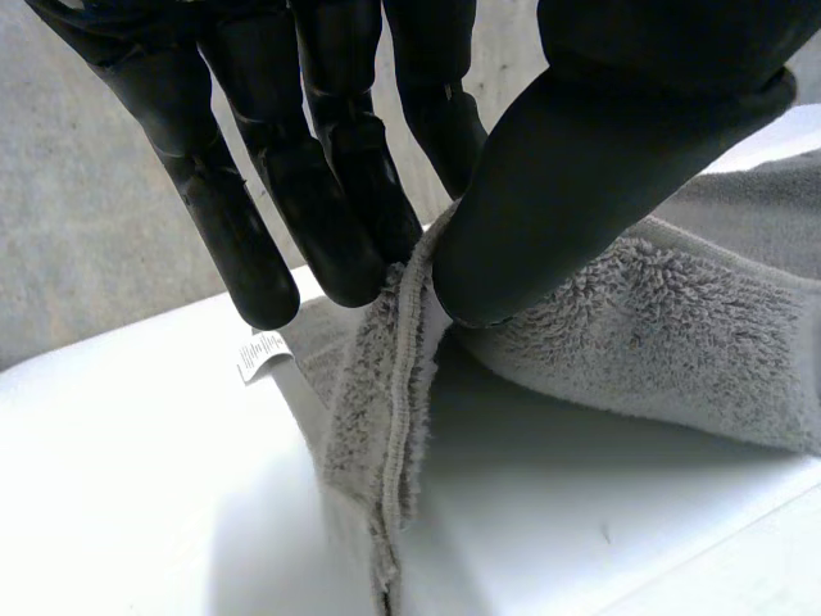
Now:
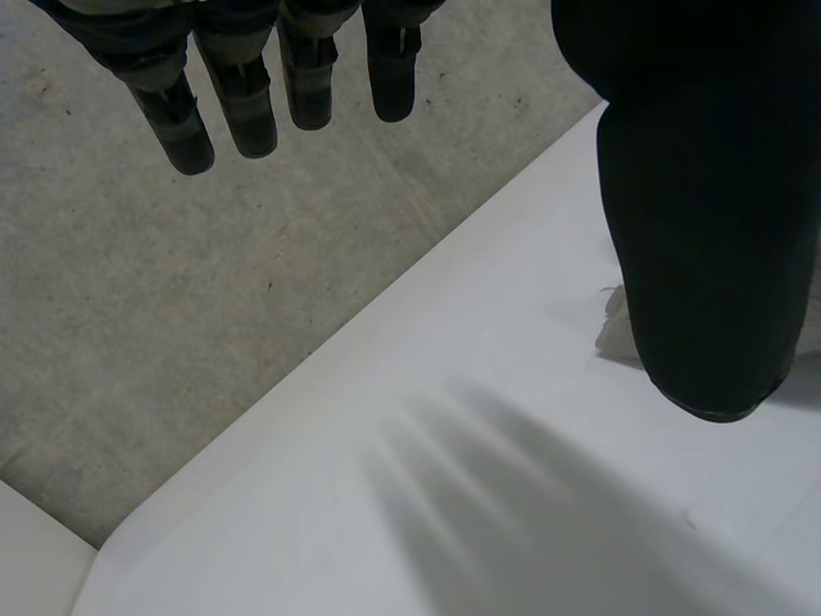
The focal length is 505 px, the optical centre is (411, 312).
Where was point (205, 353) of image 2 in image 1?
[173, 231]
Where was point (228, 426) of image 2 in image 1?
[168, 311]
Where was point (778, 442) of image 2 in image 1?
[701, 494]
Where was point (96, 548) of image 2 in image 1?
out of view
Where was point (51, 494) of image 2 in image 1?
out of view
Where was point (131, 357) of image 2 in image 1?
[96, 204]
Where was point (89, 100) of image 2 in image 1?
out of view
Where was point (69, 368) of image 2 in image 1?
[27, 189]
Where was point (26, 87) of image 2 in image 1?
out of view
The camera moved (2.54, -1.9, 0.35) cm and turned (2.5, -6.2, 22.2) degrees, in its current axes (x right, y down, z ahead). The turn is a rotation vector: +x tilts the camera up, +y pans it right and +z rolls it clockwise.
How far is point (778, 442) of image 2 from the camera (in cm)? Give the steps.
Same point in image 1: (701, 494)
Lens distortion: small
Without the rotation = (701, 494) rotated by (-2.5, 6.2, -22.2) degrees = (840, 388)
Parallax in x = 840 − 778 = 62 px
Pixels from centre = 840 − 411 = 429 px
Depth = (focal length × move right − pixels from centre × move ahead) / parallax = (505 × 2.54 − 429 × 0.35) / 62 = (1282.7 − 150.15) / 62 = 1132.55 / 62 = 18.3 cm
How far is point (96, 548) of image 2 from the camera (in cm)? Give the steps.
Same point in image 1: out of view, so can't triangulate
Depth ≈ 60.1 cm
